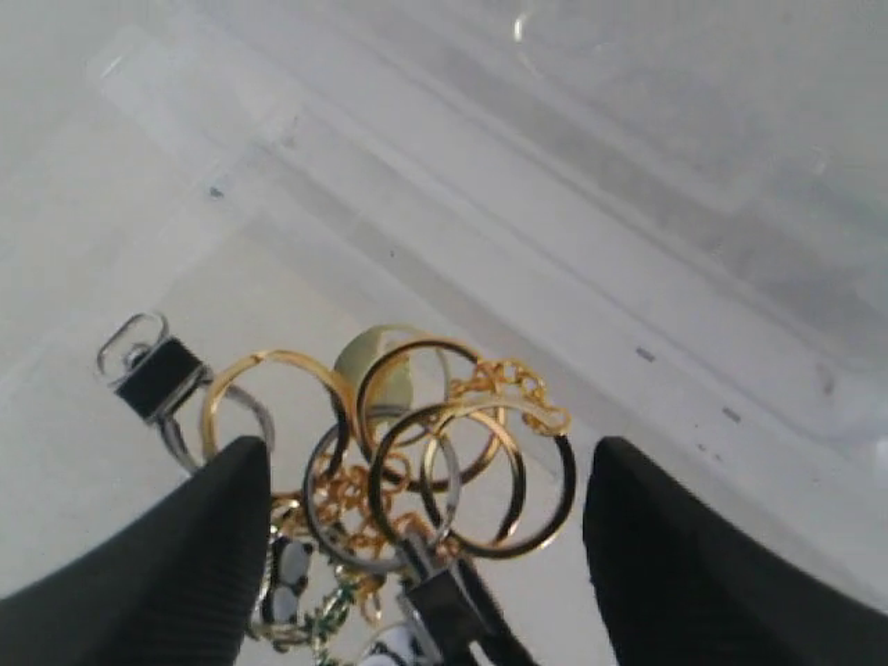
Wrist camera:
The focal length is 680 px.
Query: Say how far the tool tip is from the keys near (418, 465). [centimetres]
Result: 4.8
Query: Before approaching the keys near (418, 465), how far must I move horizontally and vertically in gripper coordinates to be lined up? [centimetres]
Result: 0.5 left, 2.4 down
